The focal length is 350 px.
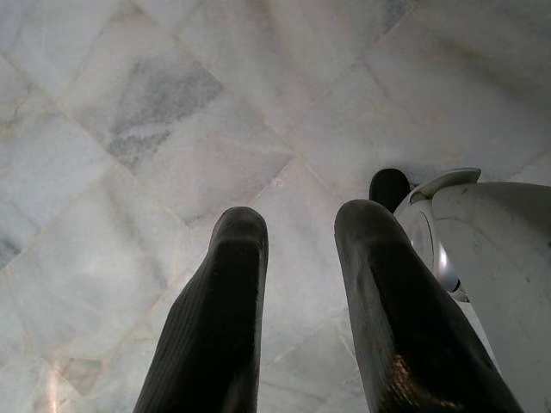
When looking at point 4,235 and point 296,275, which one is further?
point 4,235

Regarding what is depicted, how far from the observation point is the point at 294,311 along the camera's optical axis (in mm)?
666

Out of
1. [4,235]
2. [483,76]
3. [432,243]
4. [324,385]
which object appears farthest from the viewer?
[4,235]

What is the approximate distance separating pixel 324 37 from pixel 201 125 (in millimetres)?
269

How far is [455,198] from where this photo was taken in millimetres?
212

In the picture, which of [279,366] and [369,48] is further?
[279,366]

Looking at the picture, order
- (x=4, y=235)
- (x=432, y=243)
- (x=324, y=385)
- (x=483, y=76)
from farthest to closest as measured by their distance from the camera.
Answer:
(x=4, y=235) > (x=324, y=385) > (x=483, y=76) > (x=432, y=243)

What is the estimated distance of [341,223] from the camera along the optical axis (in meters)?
0.101

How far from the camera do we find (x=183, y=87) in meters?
0.651

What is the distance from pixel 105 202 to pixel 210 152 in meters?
0.243

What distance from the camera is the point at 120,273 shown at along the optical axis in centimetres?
71.2

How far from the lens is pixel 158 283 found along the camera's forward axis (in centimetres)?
70.2

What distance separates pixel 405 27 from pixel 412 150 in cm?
20.8

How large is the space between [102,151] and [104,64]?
6.54 inches

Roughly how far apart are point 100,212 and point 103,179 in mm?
69

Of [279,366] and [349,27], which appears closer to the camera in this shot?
[349,27]

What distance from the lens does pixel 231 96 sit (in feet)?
2.102

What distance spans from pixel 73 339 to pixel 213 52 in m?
0.661

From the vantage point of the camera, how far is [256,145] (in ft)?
2.110

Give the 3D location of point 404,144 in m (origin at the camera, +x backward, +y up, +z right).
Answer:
(-0.608, 0.105, 0.218)

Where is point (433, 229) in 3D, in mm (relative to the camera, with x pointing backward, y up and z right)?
(-249, -17, 110)

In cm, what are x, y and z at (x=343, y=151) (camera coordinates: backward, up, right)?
(-62.3, 9.7, 11.5)

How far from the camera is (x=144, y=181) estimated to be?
68.3cm
